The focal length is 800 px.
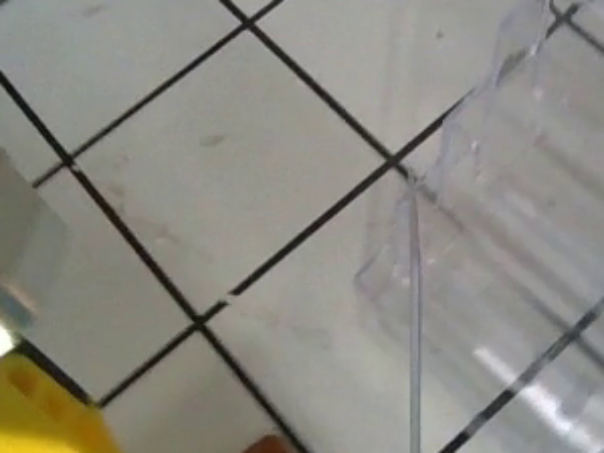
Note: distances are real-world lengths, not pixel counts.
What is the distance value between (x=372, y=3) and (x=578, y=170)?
12.2 centimetres

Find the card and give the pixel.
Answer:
[413,356]

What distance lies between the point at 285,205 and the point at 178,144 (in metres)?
0.057

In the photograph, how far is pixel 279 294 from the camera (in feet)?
1.019

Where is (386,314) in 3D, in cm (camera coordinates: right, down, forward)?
(3.2, 3.3, 29.8)

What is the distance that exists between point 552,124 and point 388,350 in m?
0.114

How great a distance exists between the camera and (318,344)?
0.299 m

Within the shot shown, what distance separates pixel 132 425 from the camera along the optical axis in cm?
30.2

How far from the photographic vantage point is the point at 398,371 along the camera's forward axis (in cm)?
28.8

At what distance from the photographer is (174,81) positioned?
1.199 feet

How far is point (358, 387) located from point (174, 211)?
10.7 cm

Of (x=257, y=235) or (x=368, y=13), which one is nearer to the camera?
(x=257, y=235)

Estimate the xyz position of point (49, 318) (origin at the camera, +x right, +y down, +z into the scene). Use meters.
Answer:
(-0.099, 0.037, 0.327)

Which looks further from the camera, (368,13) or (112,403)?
(368,13)

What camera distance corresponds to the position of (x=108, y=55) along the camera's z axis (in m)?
0.376

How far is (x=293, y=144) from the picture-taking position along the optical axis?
0.337 m

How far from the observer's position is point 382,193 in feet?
1.046

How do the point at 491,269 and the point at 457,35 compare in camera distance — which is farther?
the point at 457,35
